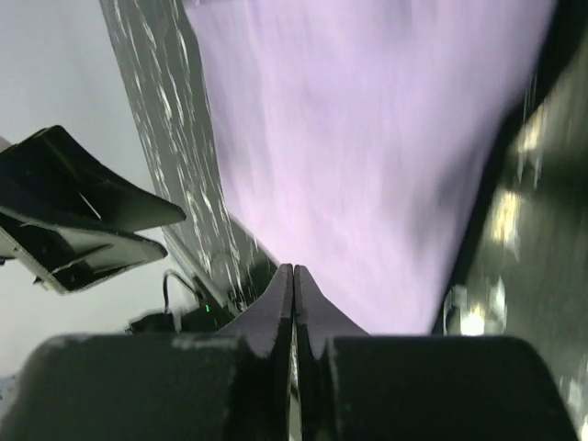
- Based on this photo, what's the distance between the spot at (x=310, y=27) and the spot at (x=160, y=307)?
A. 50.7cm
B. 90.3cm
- B
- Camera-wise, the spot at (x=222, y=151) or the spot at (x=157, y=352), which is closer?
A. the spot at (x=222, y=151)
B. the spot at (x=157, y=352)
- B
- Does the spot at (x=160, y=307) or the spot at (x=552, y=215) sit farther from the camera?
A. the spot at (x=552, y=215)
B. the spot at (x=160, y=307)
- B
